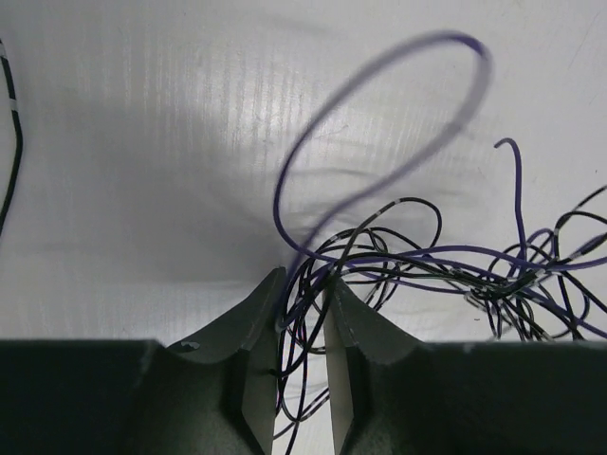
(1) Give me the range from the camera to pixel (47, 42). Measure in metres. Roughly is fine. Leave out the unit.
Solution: 0.10
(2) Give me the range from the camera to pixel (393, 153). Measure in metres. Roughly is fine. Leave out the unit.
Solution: 0.15
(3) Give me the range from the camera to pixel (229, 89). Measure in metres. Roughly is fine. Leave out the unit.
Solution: 0.12
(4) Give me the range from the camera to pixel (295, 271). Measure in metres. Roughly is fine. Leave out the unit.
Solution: 0.15
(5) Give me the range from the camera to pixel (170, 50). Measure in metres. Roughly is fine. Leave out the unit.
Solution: 0.11
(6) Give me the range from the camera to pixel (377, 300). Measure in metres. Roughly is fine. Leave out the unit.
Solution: 0.17
